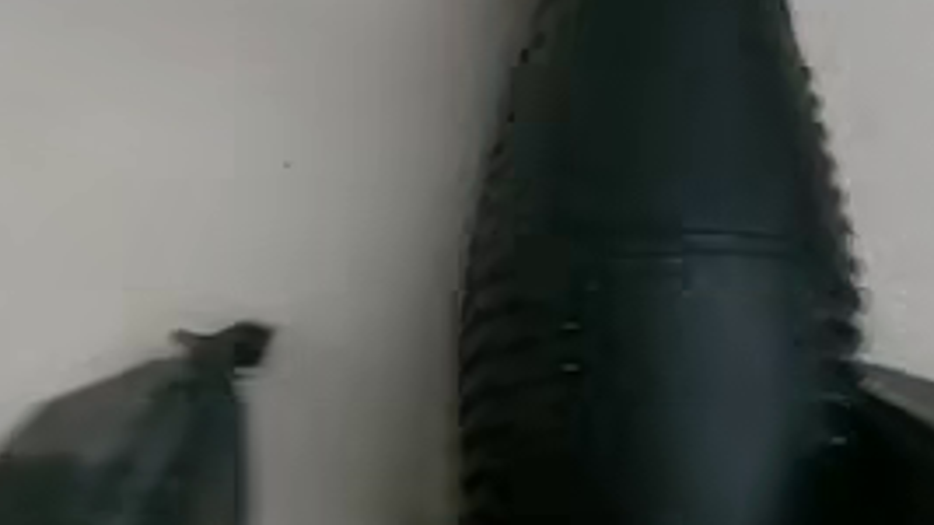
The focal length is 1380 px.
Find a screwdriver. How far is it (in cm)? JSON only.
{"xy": [662, 309], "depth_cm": 8.6}
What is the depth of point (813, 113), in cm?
10.1
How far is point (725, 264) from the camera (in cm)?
8.7
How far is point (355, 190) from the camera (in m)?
0.105
